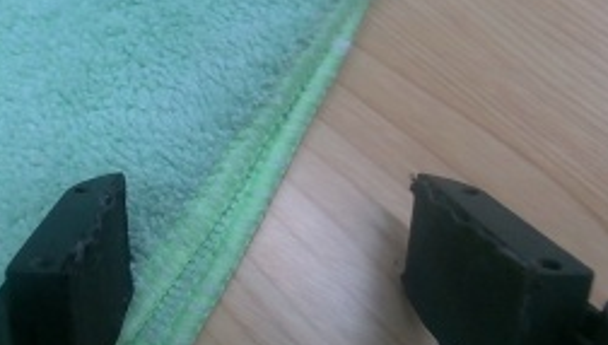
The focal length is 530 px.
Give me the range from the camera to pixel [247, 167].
about 102 mm
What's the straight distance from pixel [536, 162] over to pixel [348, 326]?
about 58 mm
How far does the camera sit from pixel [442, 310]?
about 85 mm
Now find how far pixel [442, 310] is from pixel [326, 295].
about 29 mm
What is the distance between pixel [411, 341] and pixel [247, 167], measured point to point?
about 48 mm
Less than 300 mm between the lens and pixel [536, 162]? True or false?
true
